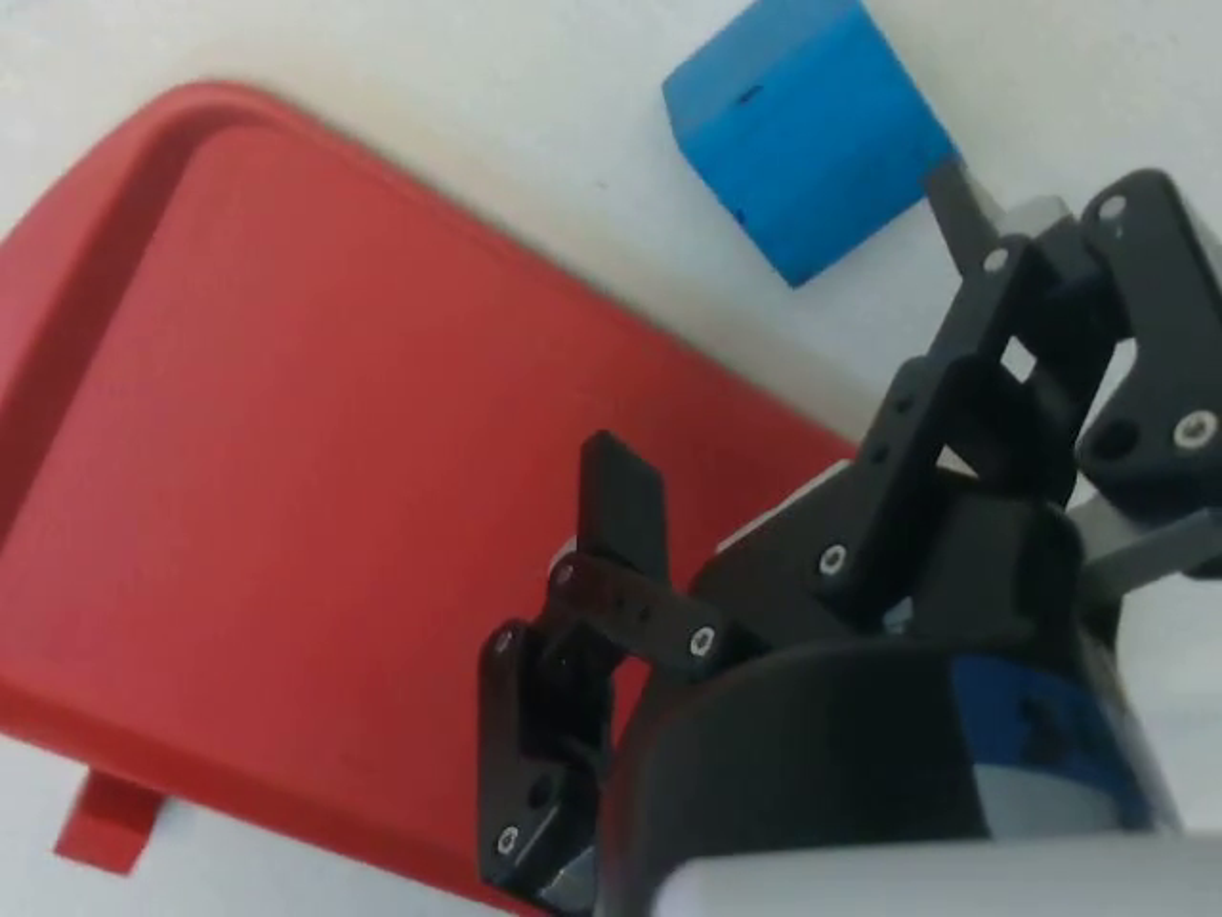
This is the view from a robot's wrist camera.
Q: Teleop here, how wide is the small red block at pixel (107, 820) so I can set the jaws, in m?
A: 0.029 m.
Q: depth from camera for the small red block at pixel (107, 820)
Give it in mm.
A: 423 mm.
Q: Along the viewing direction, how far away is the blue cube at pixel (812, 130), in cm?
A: 26.3 cm.
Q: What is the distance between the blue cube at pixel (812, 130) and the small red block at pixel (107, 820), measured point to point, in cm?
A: 34.3 cm.
